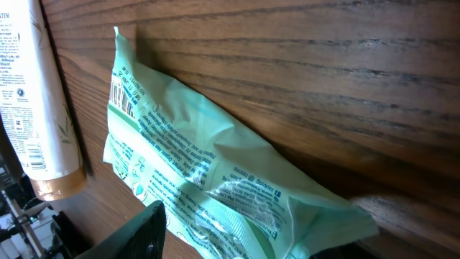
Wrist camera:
Prompt: the move, not forward, that aims the claw at the green packet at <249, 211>? Reply in plain English.
Response: In its own frame, the gripper should go toward the green packet by 0.8cm to the right and 1.0cm up.

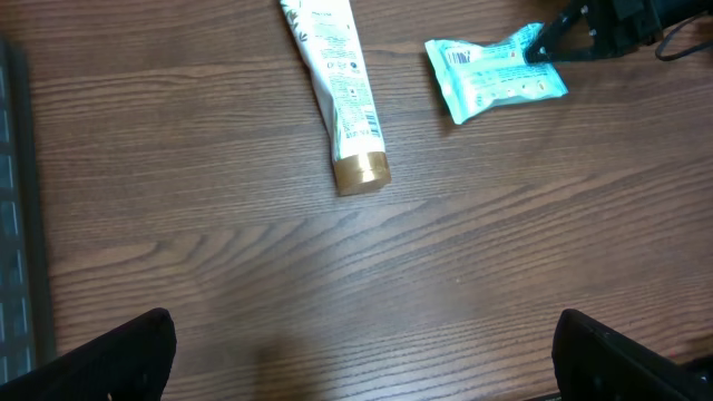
Prompt: the move, not forward, that aims the claw at the tube at <320, 18>? Reply in plain English.
Response: In its own frame, the gripper should go toward the tube at <320, 18> by 3.5cm to the left and 7.8cm up.

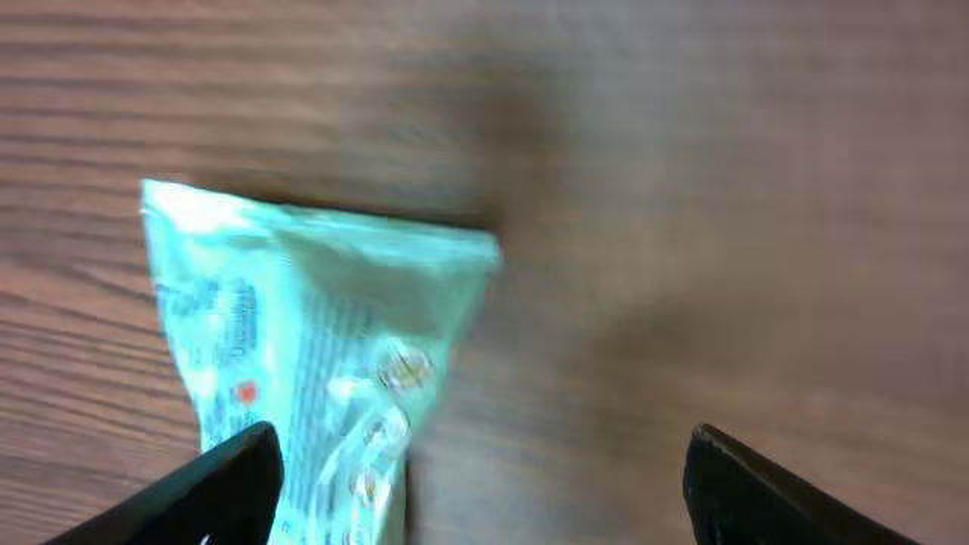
Prompt: the move, not forward, that aims the claw at the green packet? Reply in plain English.
Response: In its own frame, the gripper should go toward the green packet by 4.0cm to the left and 1.4cm up.

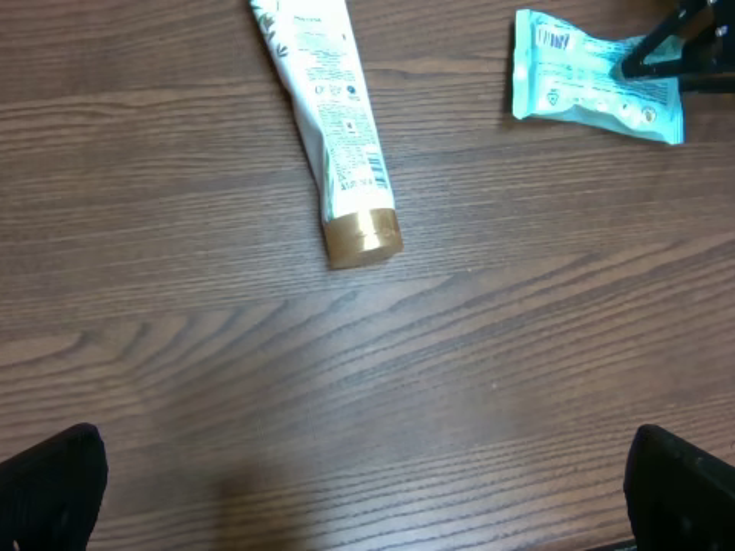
Prompt: the move, not forward, that aims the claw at the tube at <305, 25>? Reply in plain English.
Response: In its own frame, the gripper should go toward the tube at <305, 25> by 3.5cm to the left and 7.8cm up.

